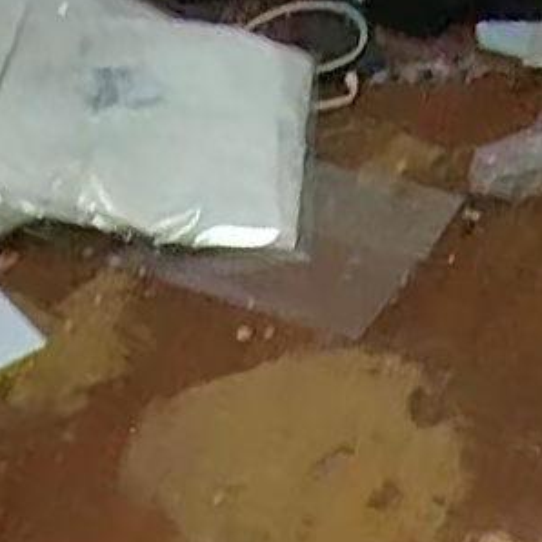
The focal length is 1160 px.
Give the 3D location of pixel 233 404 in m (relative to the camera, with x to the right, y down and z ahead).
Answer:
(-0.025, 0.092, 0.801)

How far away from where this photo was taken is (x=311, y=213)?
0.954 meters

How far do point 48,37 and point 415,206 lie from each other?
1.120 ft

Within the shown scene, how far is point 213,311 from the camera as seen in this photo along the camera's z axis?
87.7 cm

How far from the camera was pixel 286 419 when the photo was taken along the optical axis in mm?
777

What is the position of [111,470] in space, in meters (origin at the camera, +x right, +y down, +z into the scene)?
(-0.104, 0.132, 0.776)

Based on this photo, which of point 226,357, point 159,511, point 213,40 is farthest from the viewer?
point 213,40

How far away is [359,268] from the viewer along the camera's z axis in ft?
3.001

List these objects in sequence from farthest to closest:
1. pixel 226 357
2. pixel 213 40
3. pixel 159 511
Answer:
pixel 213 40, pixel 226 357, pixel 159 511

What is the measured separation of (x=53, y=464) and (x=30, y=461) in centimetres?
1.8

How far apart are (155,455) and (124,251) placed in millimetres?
207

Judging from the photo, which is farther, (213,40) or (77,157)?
(213,40)

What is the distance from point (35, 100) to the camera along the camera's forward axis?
95.2 centimetres

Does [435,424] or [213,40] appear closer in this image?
[435,424]

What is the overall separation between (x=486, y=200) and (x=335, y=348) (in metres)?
0.211

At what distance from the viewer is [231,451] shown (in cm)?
76.6

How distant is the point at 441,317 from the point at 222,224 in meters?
0.186

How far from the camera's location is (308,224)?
0.946m

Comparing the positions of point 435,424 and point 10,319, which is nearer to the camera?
point 435,424

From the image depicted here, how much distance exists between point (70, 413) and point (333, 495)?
192 millimetres

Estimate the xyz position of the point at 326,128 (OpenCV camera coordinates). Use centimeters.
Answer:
(4.9, -12.6, 102.7)

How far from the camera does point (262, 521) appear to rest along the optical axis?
0.722 m

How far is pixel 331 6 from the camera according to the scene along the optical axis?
44.49 inches
